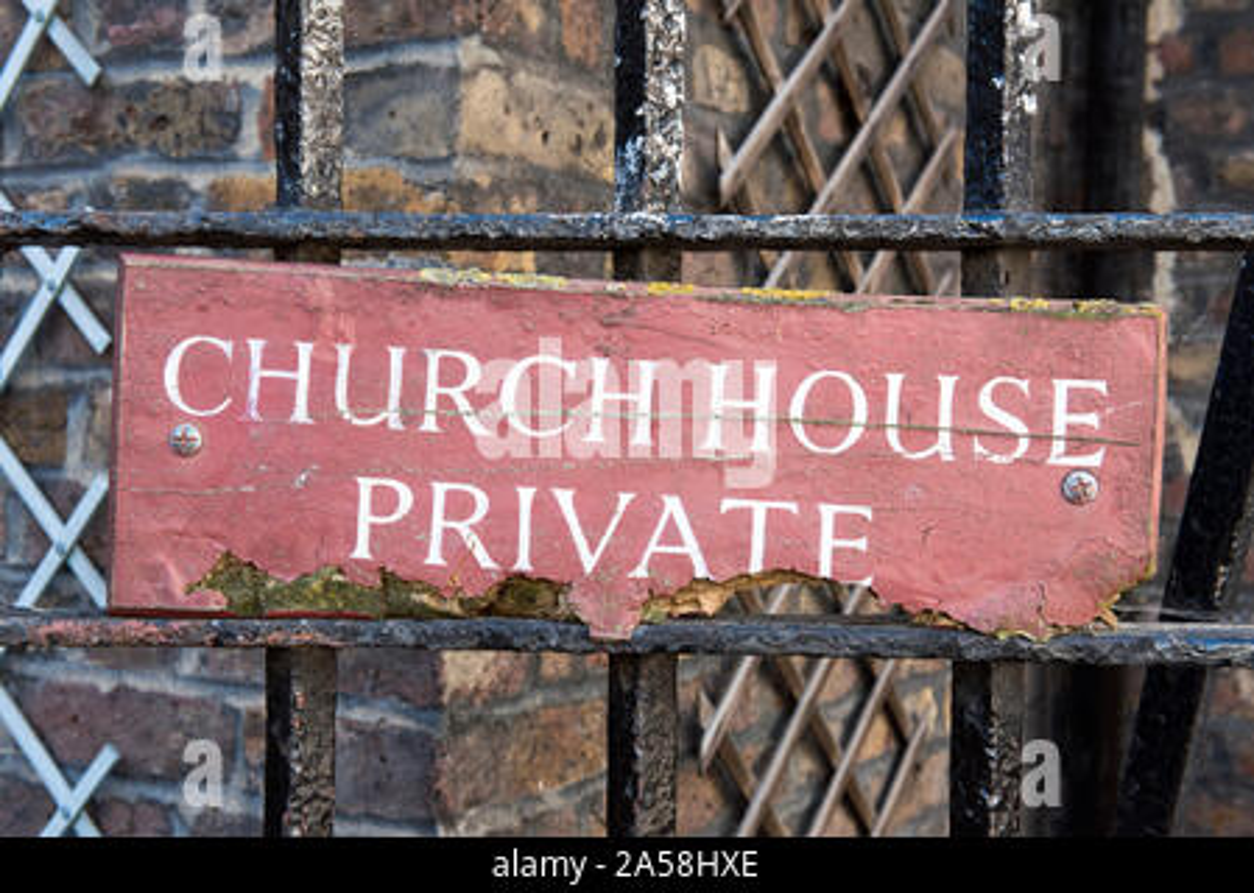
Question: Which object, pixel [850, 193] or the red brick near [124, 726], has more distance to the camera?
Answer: Pixel [850, 193]

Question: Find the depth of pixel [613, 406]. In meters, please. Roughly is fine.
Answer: ~1.08 m

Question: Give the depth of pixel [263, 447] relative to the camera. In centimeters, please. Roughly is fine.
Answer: ~109 cm

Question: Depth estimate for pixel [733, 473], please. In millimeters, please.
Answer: ~1085 mm

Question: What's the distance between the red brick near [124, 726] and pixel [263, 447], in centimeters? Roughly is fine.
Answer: ~66 cm

